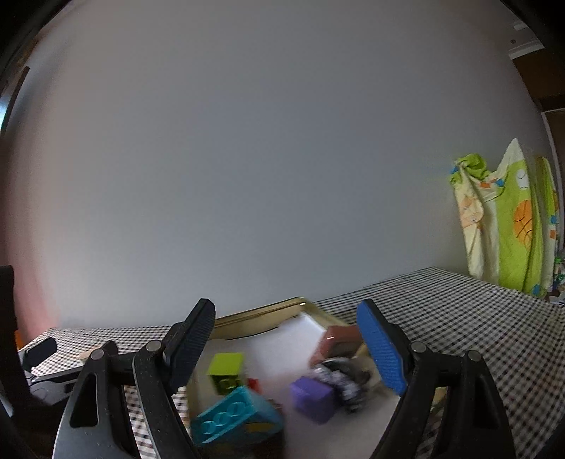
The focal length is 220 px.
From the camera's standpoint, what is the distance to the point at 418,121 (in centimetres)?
45.3

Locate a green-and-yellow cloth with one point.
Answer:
[509,226]

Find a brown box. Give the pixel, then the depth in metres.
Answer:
(337, 344), 0.212 metres

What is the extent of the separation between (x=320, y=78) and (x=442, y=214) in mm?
486

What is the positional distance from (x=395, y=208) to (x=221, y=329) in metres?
0.46

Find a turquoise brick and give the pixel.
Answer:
(233, 417)

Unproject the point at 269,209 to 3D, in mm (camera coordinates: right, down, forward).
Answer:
(-30, -74, 434)

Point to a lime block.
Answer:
[226, 373]

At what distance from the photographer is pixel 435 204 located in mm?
501

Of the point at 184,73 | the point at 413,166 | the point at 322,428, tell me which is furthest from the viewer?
the point at 413,166

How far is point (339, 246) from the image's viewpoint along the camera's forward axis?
0.47 metres

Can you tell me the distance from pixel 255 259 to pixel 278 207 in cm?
11.5

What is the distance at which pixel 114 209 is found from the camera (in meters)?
0.35

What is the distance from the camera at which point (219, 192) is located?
0.41 m

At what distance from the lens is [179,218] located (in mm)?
399

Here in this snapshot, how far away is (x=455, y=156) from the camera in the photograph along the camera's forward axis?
0.48 meters

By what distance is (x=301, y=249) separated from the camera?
45.8 cm

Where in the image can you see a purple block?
(313, 397)

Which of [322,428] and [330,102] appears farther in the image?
[330,102]

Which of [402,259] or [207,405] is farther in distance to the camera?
[402,259]

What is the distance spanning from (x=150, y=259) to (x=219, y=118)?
0.32m

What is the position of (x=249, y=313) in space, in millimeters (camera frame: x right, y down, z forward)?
(-55, 103, 330)
